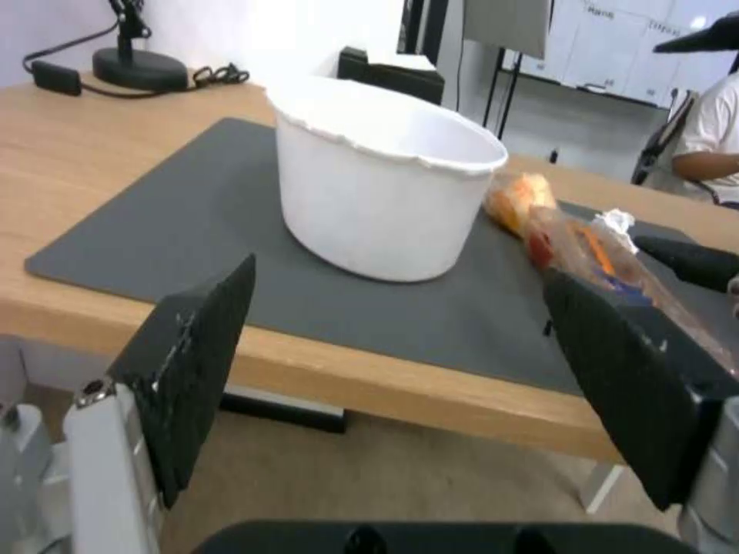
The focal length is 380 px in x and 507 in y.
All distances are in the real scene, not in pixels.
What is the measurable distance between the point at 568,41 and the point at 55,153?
9.633ft

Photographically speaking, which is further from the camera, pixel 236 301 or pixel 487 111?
pixel 487 111

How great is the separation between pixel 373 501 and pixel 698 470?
1136 millimetres

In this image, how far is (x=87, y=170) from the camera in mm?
383

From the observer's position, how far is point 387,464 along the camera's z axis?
3.951ft

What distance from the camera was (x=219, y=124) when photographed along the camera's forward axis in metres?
0.561

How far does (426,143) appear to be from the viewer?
1.457 ft

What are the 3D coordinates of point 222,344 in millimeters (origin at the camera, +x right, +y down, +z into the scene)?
(-40, 13, 102)

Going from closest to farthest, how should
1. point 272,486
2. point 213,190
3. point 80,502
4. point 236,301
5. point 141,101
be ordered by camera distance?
1. point 80,502
2. point 236,301
3. point 213,190
4. point 141,101
5. point 272,486

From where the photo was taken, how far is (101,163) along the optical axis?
400mm

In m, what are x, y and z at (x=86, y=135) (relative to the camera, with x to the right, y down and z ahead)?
(-0.339, -0.130, 0.445)

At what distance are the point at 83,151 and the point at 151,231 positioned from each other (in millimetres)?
175

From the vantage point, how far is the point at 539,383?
283 millimetres

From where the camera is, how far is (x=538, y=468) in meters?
1.303

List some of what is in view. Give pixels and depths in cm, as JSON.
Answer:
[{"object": "bowl", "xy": [385, 185], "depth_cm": 29.0}]

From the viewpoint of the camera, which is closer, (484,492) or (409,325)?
(409,325)

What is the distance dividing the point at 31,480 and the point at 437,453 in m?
1.304

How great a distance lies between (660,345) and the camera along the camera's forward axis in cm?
8.5
